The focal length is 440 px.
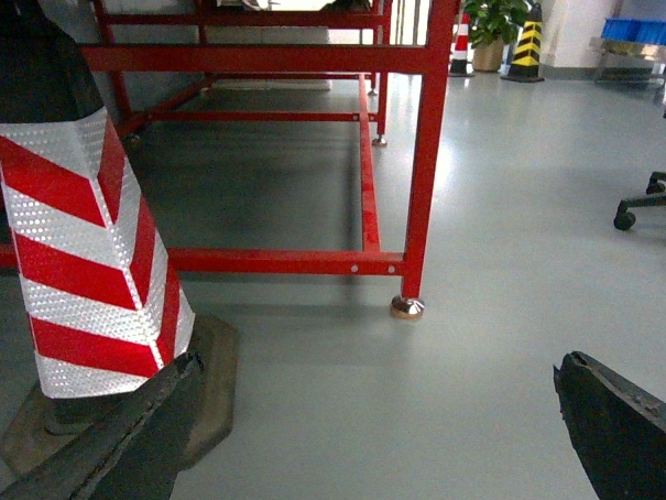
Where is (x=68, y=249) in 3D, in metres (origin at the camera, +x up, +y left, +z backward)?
(0.000, 0.361, -0.602)

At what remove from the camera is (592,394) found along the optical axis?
0.083 meters

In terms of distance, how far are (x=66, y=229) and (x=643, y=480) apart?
2.180 feet

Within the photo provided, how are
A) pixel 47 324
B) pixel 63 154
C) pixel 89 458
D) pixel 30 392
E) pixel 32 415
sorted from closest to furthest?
pixel 89 458, pixel 63 154, pixel 47 324, pixel 32 415, pixel 30 392

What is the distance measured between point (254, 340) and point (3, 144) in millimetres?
578

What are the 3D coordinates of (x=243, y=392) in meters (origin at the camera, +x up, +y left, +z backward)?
(-0.272, 0.170, -0.831)

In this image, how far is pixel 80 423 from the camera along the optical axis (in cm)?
71.3

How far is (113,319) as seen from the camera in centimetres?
65.3

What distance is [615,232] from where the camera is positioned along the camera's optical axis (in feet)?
4.665

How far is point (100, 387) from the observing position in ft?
2.271

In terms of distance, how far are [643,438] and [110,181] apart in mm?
662

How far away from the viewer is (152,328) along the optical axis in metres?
0.680

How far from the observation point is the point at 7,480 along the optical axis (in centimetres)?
67.2

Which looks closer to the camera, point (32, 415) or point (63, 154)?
point (63, 154)

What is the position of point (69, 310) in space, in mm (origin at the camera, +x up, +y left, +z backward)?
(-88, 382, -637)

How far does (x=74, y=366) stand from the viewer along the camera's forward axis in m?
0.674

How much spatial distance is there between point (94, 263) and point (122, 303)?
7.1cm

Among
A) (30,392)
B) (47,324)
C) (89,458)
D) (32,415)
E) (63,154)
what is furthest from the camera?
(30,392)

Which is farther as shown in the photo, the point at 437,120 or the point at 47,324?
the point at 437,120

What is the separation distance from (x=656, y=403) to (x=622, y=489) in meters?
0.017

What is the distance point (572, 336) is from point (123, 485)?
1.070 metres

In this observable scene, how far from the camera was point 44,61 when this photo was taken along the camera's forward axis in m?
0.520

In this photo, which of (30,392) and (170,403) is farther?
(30,392)
